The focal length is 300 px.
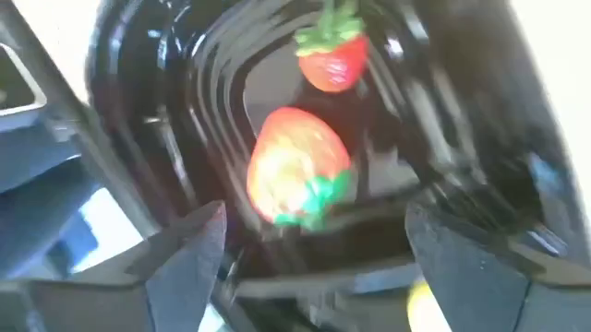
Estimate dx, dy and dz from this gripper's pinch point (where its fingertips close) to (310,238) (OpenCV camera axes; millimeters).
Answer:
(-2, 22, 57)

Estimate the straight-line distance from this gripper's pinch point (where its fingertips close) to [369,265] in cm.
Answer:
3.9

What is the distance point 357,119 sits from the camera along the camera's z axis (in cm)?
14.3

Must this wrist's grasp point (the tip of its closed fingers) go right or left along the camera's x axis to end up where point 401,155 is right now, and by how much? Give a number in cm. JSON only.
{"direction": "right", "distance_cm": 4.0}

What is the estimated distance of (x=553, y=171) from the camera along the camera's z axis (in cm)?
8.3

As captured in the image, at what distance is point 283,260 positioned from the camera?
6.29 inches

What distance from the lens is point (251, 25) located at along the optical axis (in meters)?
0.134

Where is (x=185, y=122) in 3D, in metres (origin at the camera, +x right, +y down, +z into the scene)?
(-0.057, -0.023, 0.154)

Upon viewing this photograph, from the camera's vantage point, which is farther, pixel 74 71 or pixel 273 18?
pixel 74 71

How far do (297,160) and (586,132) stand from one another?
114 millimetres

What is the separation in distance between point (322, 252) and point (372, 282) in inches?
1.28

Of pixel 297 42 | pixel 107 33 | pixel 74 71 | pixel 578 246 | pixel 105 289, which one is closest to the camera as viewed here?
pixel 105 289

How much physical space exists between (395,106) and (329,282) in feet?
0.280

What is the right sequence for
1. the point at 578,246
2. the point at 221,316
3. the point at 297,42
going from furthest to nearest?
the point at 221,316
the point at 297,42
the point at 578,246

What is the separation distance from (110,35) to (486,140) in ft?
0.513

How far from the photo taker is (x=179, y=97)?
14.8 cm

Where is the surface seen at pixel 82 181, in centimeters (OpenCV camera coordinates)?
(-16.3, 1.1, 22.7)

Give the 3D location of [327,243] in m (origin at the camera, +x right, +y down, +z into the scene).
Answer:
(0.017, 0.041, 0.157)

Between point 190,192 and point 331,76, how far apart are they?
0.092 m

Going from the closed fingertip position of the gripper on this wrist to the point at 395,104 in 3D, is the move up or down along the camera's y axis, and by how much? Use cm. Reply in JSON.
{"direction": "up", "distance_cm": 4.6}

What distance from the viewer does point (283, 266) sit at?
0.156m

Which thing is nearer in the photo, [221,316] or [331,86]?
[331,86]

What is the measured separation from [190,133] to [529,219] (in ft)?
0.491

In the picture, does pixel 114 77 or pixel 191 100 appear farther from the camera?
pixel 191 100

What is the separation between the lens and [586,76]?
0.359 ft

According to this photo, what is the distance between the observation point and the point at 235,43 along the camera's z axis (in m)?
0.141

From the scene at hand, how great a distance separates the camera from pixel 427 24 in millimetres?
118
